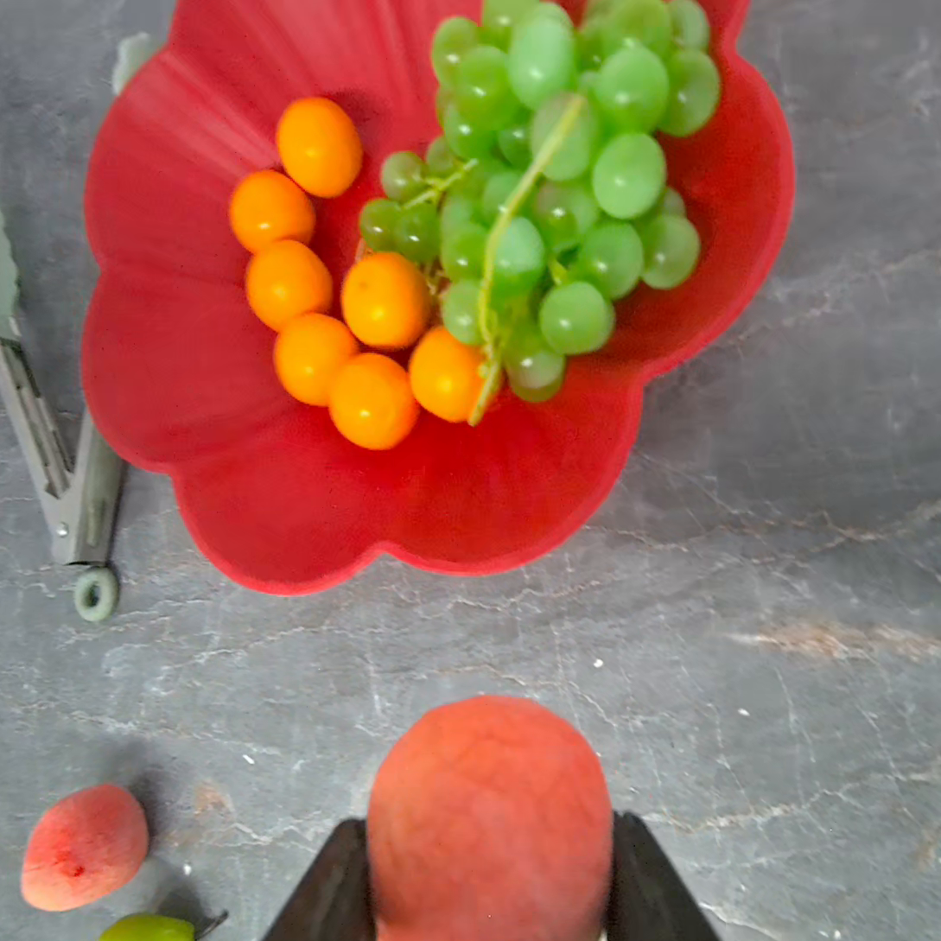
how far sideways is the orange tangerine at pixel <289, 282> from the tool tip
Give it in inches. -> Left 2.9 in.
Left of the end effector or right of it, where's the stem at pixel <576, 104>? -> Right.
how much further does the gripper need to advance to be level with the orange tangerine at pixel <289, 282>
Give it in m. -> 0.175 m.
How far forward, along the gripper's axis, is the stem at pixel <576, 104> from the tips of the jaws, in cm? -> 10.7 cm.
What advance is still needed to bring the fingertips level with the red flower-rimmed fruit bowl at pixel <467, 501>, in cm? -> 10.8 cm.
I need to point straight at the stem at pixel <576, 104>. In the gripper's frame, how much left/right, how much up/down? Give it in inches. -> Right 1.0 in / up 4.2 in.
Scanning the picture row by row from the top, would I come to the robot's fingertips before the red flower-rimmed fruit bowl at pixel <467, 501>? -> No.
